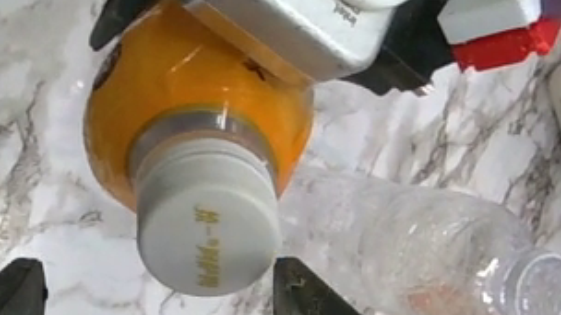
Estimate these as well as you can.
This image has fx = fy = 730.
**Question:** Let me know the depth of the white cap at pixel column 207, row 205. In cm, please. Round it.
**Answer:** 14 cm

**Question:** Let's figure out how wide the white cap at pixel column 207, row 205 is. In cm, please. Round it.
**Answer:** 3 cm

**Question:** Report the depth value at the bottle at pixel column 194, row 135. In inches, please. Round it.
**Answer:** 6 in

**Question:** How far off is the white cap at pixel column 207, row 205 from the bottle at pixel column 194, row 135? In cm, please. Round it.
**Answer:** 2 cm

